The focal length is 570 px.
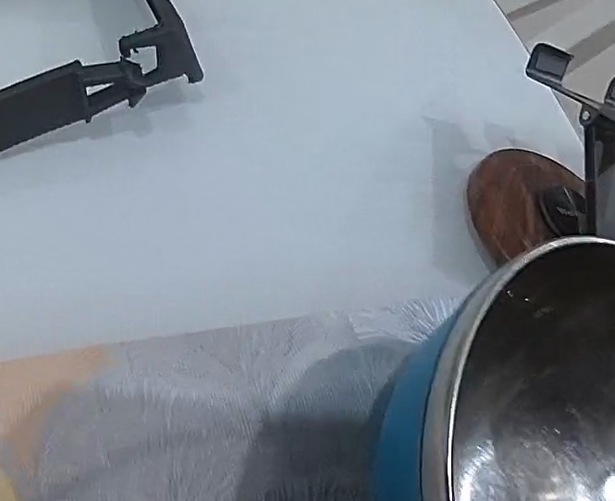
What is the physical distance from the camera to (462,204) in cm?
22.8

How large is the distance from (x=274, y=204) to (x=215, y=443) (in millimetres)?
87

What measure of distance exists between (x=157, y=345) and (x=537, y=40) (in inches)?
14.22

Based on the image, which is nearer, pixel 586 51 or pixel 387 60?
pixel 387 60

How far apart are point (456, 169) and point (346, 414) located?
0.427 feet

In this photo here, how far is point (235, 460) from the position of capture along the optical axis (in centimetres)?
13.4

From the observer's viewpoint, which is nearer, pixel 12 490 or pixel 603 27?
pixel 12 490

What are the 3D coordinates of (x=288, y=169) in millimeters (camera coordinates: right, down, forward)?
(-8, -29, 205)

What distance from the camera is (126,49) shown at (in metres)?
0.176

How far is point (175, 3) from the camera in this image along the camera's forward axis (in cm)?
23.5

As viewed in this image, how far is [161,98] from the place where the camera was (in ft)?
0.667

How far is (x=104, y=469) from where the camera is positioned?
0.123 metres

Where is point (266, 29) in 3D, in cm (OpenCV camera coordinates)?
(-2.2, -10.0, 24.5)

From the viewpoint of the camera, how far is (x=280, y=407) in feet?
0.477

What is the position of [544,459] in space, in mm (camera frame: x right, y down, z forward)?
(67, 59, 143)

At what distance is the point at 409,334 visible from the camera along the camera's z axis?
0.172 meters

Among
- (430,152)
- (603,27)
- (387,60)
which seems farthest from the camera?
(603,27)

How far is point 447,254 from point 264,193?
72mm

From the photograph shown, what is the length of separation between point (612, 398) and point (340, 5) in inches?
8.92

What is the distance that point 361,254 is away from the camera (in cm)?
19.6

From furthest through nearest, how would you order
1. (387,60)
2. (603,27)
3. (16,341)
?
1. (603,27)
2. (387,60)
3. (16,341)

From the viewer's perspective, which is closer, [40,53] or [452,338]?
[452,338]

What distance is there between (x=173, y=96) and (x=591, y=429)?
0.184 meters
